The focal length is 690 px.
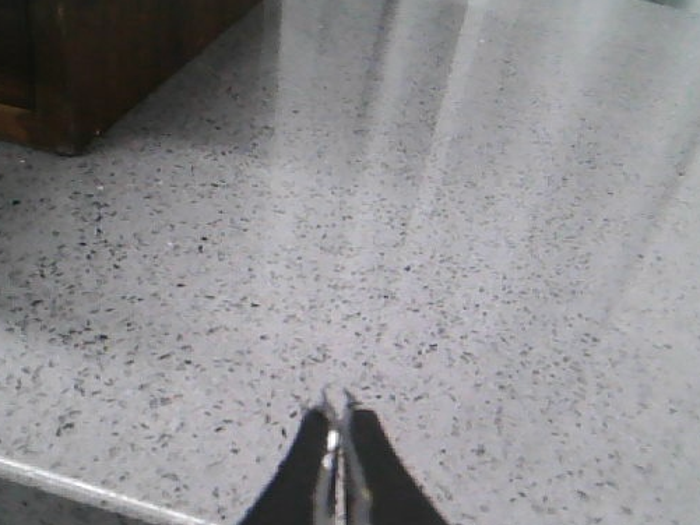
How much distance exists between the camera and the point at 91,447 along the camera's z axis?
16.5cm

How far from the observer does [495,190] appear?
0.304 meters

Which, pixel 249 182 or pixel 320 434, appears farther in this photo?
pixel 249 182

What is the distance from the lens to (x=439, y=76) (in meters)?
0.408

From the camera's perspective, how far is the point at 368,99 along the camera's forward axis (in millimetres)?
362

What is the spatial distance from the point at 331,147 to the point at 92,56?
10.5cm

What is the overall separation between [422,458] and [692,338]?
0.393ft

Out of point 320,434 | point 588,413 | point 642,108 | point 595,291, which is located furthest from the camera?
point 642,108

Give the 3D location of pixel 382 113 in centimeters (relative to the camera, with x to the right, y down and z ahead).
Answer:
(1.6, -7.5, 35.0)

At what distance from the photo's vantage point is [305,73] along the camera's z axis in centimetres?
37.4

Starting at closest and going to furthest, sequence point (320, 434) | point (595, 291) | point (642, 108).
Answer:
point (320, 434)
point (595, 291)
point (642, 108)

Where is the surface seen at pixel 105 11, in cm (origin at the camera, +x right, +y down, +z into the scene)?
(-9.8, -10.1, 27.8)

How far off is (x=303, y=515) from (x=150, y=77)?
29.3cm

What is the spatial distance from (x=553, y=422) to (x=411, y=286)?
0.066 meters

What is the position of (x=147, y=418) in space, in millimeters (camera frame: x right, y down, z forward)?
(-52, 40, 175)

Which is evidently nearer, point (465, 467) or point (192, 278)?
point (465, 467)

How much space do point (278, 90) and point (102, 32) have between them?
9.6 centimetres

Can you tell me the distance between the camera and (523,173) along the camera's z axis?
32.3cm

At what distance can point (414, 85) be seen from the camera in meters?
0.389

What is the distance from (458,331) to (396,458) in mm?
133

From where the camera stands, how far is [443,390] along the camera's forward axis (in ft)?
0.653

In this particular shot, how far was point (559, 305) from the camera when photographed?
0.794 ft

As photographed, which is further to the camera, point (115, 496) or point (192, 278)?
point (192, 278)
